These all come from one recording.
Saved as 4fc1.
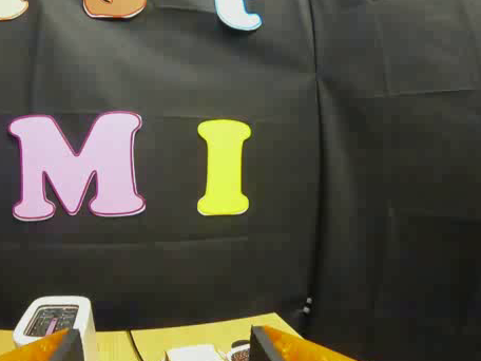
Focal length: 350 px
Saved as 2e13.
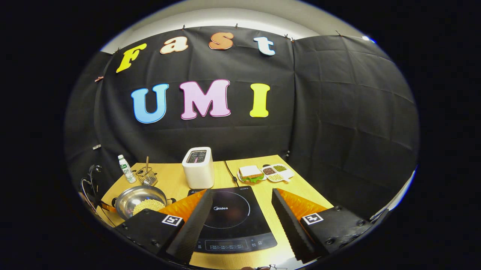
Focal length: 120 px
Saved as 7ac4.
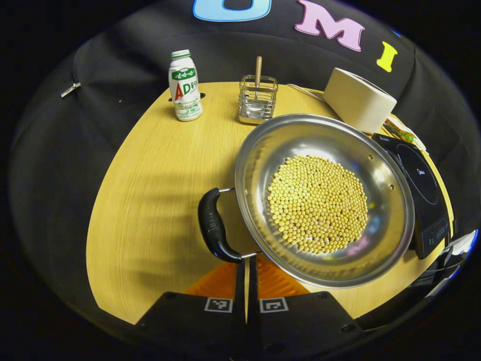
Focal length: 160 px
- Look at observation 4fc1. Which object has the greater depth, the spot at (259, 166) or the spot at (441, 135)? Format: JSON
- {"result": "spot at (259, 166)"}
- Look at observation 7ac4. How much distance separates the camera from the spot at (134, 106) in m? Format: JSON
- {"result_m": 0.53}
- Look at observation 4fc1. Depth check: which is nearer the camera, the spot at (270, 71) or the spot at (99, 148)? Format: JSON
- {"result": "spot at (99, 148)"}
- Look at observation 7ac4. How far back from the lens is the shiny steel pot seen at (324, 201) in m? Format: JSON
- {"result_m": 0.22}
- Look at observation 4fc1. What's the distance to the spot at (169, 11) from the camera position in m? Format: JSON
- {"result_m": 0.98}
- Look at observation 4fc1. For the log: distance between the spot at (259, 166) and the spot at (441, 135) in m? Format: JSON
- {"result_m": 0.59}
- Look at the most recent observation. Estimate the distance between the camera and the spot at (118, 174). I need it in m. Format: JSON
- {"result_m": 0.24}
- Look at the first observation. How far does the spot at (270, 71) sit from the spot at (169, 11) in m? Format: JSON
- {"result_m": 0.41}
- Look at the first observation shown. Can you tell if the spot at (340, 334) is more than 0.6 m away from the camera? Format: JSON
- {"result": true}
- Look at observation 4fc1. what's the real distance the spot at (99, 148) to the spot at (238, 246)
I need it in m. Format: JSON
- {"result_m": 0.55}
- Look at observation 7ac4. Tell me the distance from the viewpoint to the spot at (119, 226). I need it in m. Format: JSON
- {"result_m": 0.18}
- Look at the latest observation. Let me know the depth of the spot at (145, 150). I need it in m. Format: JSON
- {"result_m": 0.28}
